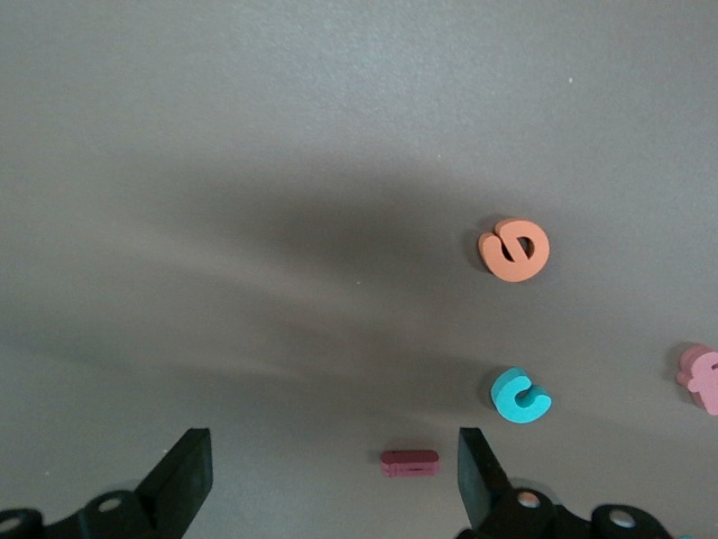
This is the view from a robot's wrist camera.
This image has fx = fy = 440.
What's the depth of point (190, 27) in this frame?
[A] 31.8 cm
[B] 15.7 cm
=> B
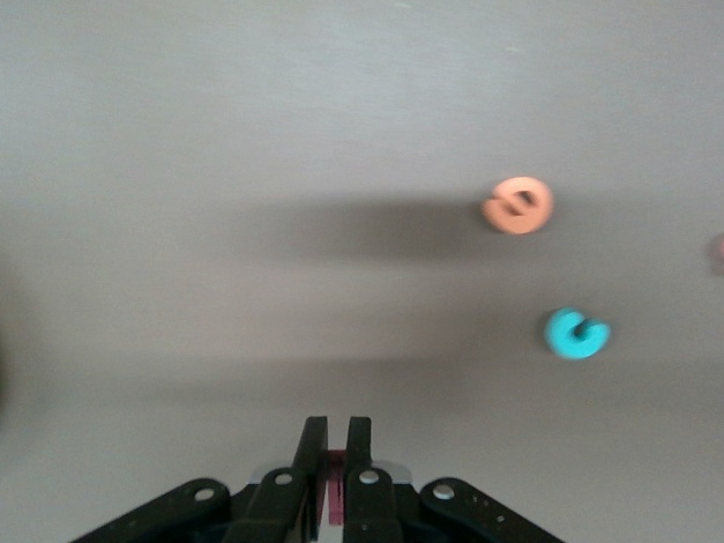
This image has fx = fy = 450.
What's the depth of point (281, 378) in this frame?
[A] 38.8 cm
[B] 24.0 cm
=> B
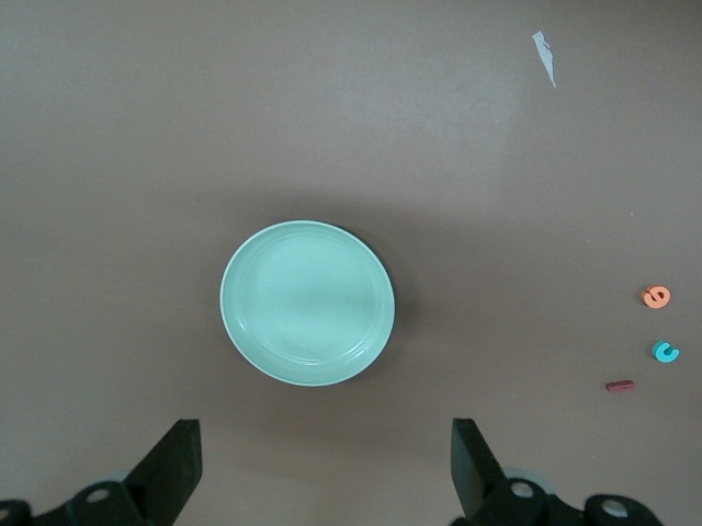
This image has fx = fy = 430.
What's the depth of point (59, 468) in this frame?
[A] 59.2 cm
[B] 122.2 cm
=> A
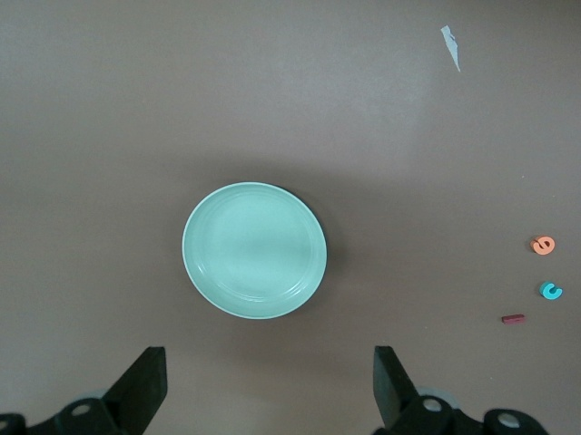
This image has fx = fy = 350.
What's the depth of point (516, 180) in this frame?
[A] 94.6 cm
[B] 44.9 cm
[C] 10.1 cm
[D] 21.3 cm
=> B
